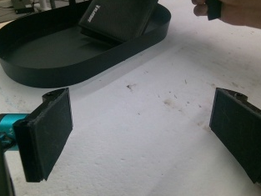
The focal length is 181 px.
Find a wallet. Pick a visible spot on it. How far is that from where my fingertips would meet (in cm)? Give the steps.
Where the fingertips would meet: at (141, 106), depth ~ 11.2 cm
Wallet: at (122, 15), depth ~ 27.7 cm
Forward = object depth - fingertip depth = 27.7 - 11.2 = 16.5 cm
Right of the fingertips ~ -1.4 cm
Down from the fingertips ~ -13.0 cm
Distance = sqrt(forward**2 + right**2 + down**2) = sqrt(16.5**2 + (-1.4)**2 + (-13.0)**2) = 21.1 cm
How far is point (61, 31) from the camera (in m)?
0.317
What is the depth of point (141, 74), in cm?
25.0
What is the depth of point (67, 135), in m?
0.097
